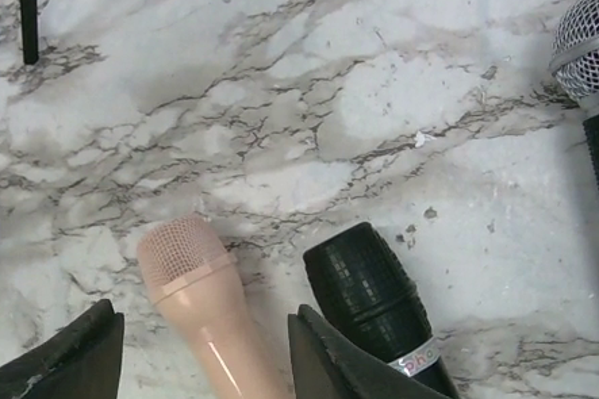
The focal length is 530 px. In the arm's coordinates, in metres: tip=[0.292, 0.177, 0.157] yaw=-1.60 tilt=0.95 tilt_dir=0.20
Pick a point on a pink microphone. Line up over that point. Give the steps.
Pink microphone: at (234, 359)
Where the gripper would land: (298, 294)
Error right in the picture ≈ -0.026 m
Error up in the picture ≈ -0.030 m
Picture right, in the arm's axes = (cos(yaw), sin(yaw)) = (cos(-1.60), sin(-1.60)) = (-0.029, -1.000)
Picture up, in the arm's axes = (-sin(yaw), cos(yaw)) = (1.000, -0.029)
Move = error right × picture right + error up × picture up = -0.026 × (-0.029, -1.000) + (-0.030) × (1.000, -0.029) = (-0.029, 0.027) m
Target = tip + move = (0.292, 0.177) + (-0.029, 0.027) = (0.263, 0.204) m
Distance to move = √((-0.029)² + 0.027²) = 0.040 m
Lined up to begin with (within 0.02 m)? 0.040 ≥ 0.02, so no
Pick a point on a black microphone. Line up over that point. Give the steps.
Black microphone: at (377, 292)
Where the gripper would land: (298, 294)
Error right in the picture ≈ 0.043 m
Error up in the picture ≈ 0.002 m
Picture right, in the arm's axes = (cos(yaw), sin(yaw)) = (cos(-1.60), sin(-1.60)) = (-0.029, -1.000)
Picture up, in the arm's axes = (-sin(yaw), cos(yaw)) = (1.000, -0.029)
Move = error right × picture right + error up × picture up = 0.043 × (-0.029, -1.000) + 0.002 × (1.000, -0.029) = (0.001, -0.043) m
Target = tip + move = (0.292, 0.177) + (0.001, -0.043) = (0.293, 0.134) m
Distance to move = √(0.001² + (-0.043)²) = 0.043 m
Lined up to begin with (within 0.02 m)? 0.043 ≥ 0.02, so no
